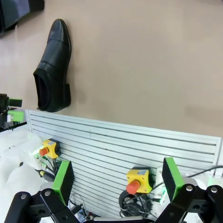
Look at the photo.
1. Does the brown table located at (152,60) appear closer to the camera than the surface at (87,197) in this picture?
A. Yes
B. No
A
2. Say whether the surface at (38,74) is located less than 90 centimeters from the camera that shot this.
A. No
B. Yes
B
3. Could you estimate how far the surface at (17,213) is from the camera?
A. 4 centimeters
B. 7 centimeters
B
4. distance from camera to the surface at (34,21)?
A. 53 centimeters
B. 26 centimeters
A
